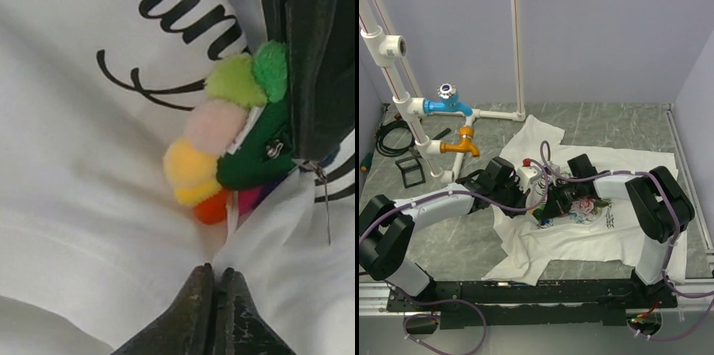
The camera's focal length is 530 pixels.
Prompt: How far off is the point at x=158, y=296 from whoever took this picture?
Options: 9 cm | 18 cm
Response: 18 cm

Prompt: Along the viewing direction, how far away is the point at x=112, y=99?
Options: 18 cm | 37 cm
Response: 18 cm

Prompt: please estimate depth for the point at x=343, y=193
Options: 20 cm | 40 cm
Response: 20 cm

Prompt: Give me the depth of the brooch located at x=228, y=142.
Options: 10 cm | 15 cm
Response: 15 cm

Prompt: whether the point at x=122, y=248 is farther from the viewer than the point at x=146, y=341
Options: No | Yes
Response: Yes

